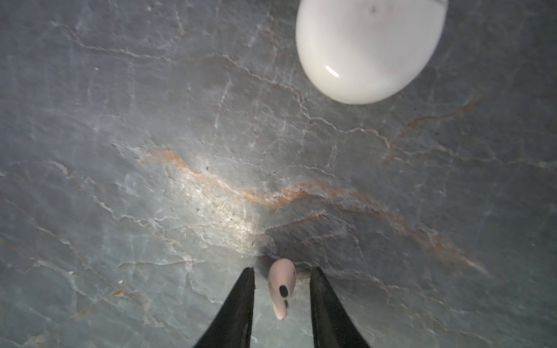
Checking point (197, 190) against the closed white egg-shaped case at (369, 48), the one with less depth is the closed white egg-shaped case at (369, 48).
Straight-line distance, point (224, 53) to the closed white egg-shaped case at (369, 48): 0.062 m.
Out of point (504, 72) and point (115, 253), closest to the camera is point (504, 72).
The range from the camera to point (424, 272) is 0.094 m.
Point (61, 132) appears at a camera distance of 0.106 m.
From the lens, point (216, 68) is about 0.091 m away.
